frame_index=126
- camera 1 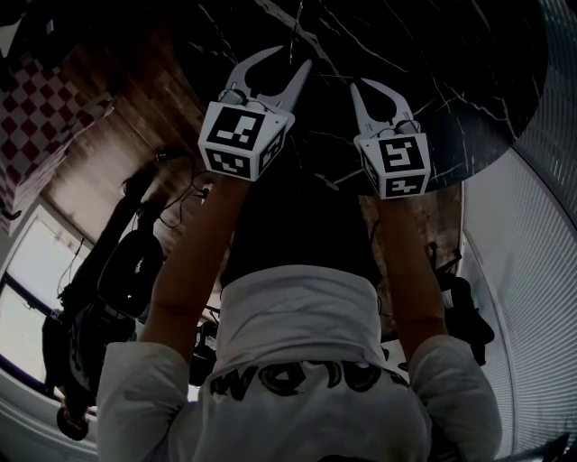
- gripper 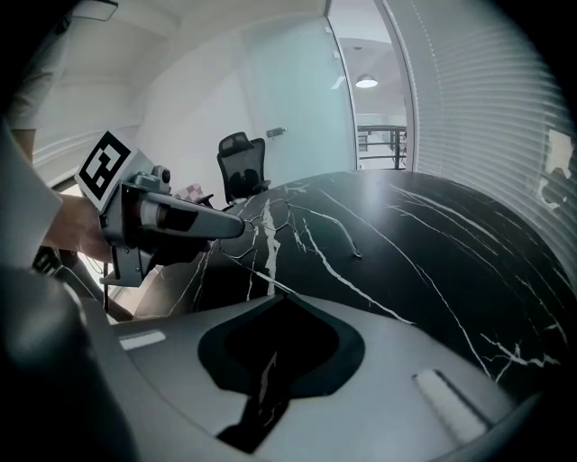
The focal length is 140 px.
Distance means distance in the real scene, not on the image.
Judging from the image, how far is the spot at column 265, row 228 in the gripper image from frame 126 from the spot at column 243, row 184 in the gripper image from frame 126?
The distance is about 1170 millimetres.

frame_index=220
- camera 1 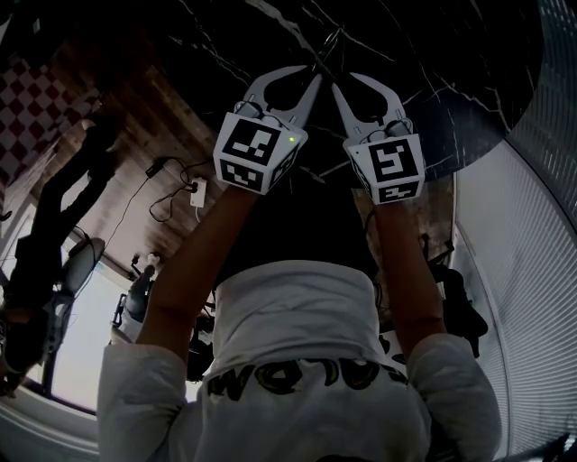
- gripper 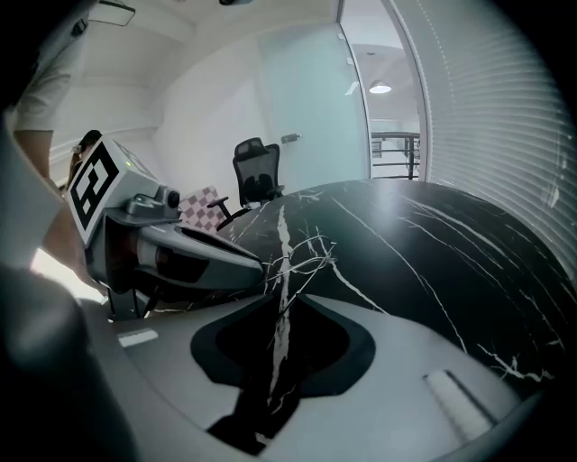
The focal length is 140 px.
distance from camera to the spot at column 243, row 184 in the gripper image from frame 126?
The camera is 1254 millimetres from the spot at column 243, row 184 in the gripper image from frame 126.

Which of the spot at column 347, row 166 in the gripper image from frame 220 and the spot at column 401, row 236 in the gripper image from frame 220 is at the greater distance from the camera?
The spot at column 347, row 166 in the gripper image from frame 220 is more distant.

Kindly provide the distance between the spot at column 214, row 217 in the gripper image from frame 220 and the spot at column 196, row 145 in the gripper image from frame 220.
Somewhere around 1188 millimetres.

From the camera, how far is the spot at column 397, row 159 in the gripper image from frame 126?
Estimated at 1474 millimetres.

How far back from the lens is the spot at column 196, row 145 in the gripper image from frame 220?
Approximately 1483 millimetres.

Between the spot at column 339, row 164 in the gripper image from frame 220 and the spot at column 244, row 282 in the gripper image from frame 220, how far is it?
Around 1567 millimetres.

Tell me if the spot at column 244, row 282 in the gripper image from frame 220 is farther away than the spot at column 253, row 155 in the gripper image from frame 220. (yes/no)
No

